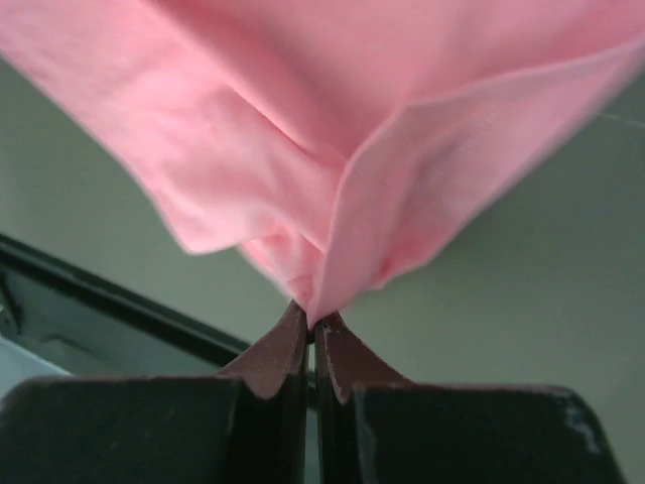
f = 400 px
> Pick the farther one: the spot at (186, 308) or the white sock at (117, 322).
Not visible
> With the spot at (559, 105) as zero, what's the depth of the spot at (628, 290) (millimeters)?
24 mm
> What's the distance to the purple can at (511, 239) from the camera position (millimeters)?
Not in this picture
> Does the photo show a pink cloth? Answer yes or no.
Yes
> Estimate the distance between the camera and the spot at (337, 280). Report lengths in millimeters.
146 mm
